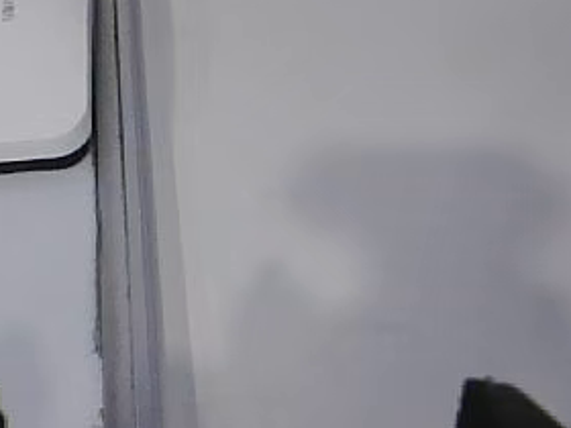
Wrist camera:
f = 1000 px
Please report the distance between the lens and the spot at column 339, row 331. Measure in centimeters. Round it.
36
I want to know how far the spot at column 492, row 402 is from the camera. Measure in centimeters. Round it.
11
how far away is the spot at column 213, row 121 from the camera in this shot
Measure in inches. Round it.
17
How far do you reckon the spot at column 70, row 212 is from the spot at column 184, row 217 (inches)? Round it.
2
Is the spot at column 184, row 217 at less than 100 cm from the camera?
yes
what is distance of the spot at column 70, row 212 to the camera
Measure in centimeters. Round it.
38
